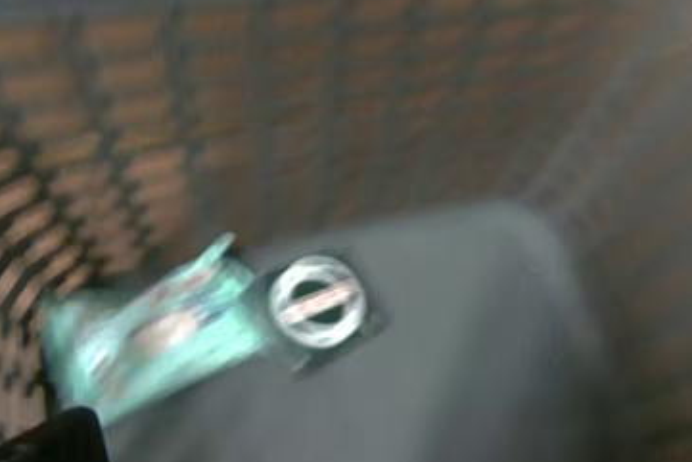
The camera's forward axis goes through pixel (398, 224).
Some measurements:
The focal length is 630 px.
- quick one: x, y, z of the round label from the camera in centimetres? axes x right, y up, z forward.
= (-5.2, -4.8, 39.0)
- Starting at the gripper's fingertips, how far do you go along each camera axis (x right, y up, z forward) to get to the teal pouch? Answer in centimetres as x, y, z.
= (-14.1, -2.9, 26.1)
